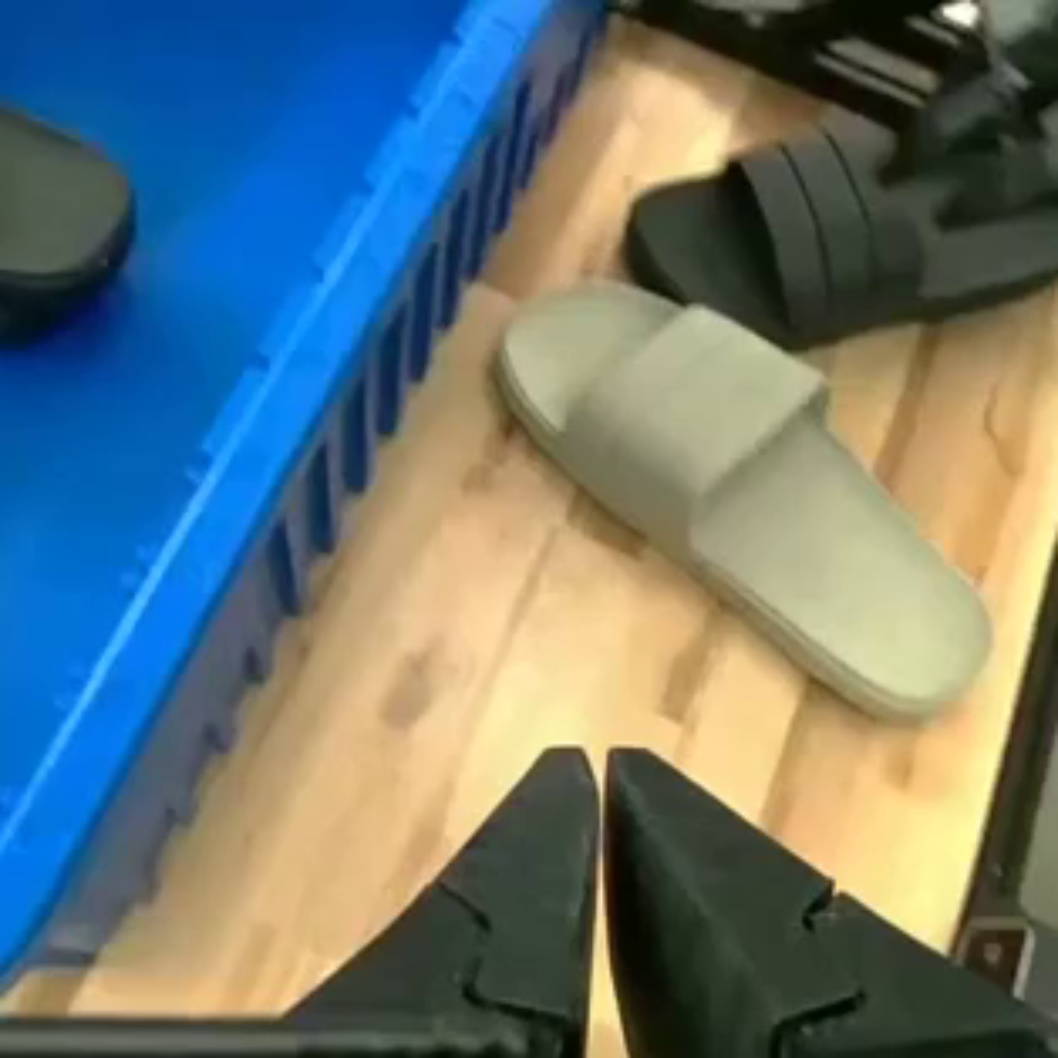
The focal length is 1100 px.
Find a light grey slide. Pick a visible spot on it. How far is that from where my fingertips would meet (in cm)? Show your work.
Where the fingertips would meet: pixel (619, 807), depth ≈ 11.0 cm
Light grey slide: pixel (672, 409), depth ≈ 45.4 cm
Forward = object depth - fingertip depth = 45.4 - 11.0 = 34.4 cm
Right of the fingertips ≈ 5.4 cm
Down from the fingertips ≈ -10.5 cm
Total distance = √(forward² + right² + down²) = √(34.4² + 5.4² + (-10.5)²) = 36.4 cm
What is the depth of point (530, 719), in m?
0.461
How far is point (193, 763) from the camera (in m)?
0.379
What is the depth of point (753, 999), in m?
0.062
